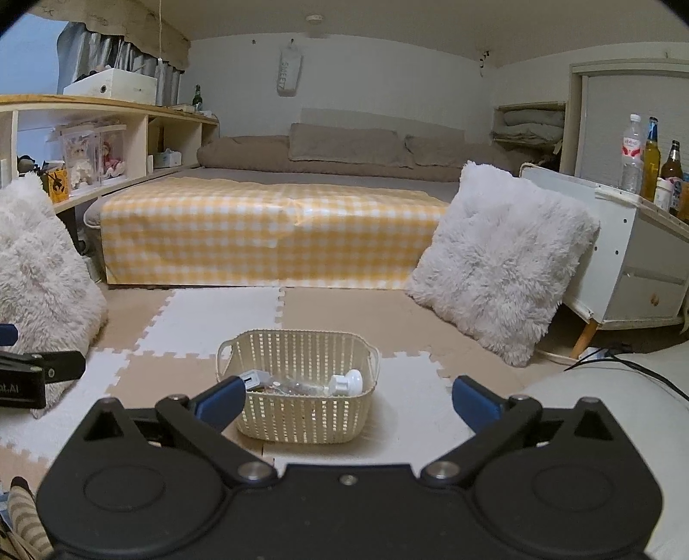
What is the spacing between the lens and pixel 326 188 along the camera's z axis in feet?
3.225

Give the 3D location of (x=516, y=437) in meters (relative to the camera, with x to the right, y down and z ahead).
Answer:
(0.041, 0.034, 0.067)

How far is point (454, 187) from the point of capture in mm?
1715

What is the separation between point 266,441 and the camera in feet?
1.242

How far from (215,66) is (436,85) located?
1520mm

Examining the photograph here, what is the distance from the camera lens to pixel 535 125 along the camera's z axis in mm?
1502

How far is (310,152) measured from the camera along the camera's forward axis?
166.4 centimetres

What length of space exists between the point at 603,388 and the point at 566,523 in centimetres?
42.0

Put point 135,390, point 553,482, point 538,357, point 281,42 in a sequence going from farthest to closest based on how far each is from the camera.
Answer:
point 281,42
point 538,357
point 135,390
point 553,482

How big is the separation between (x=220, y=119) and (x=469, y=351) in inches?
80.84

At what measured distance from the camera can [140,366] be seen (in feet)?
1.543

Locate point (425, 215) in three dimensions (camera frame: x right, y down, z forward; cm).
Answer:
(17.9, -20.2, 74.4)

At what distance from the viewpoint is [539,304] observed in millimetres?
533

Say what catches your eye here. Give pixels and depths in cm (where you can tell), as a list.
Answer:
- yellow checked cover [267,232]: 70.6 cm
- white cabinet [646,267]
- cream slatted basket [302,420]: 34.9 cm

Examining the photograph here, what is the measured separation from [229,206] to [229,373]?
438 mm

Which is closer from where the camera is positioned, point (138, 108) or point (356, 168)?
point (138, 108)

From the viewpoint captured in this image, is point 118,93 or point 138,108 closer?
point 118,93

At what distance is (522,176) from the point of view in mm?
726
